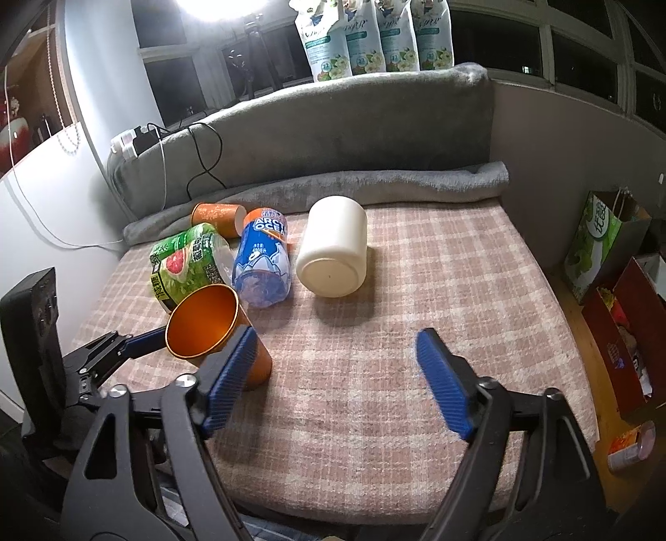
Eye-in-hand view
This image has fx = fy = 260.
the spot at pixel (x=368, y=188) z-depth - 36.3 centimetres.
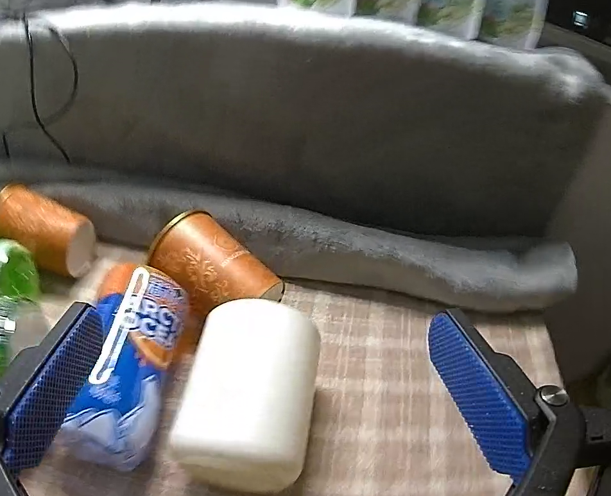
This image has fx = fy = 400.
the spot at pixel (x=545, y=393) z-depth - 7.5 centimetres.
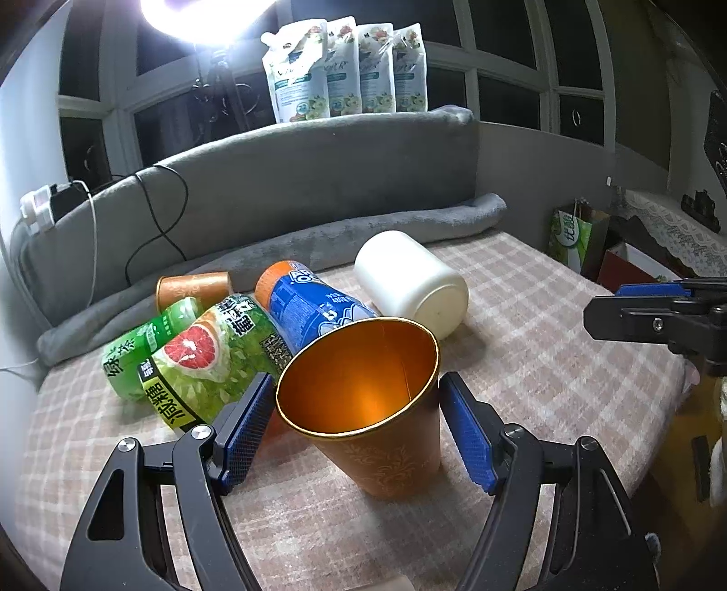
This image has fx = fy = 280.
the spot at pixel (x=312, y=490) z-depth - 13.9 centimetres.
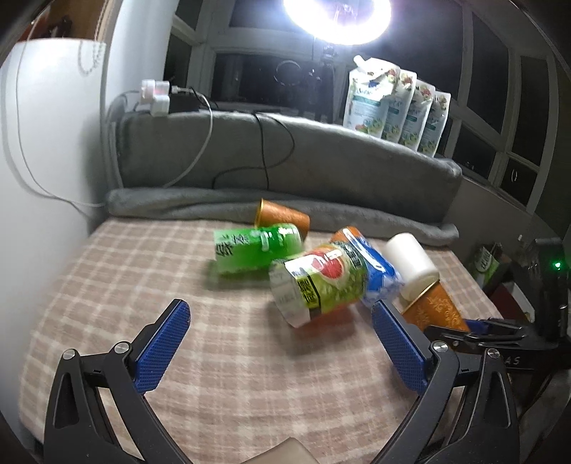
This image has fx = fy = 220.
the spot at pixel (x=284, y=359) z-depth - 20.2 centimetres.
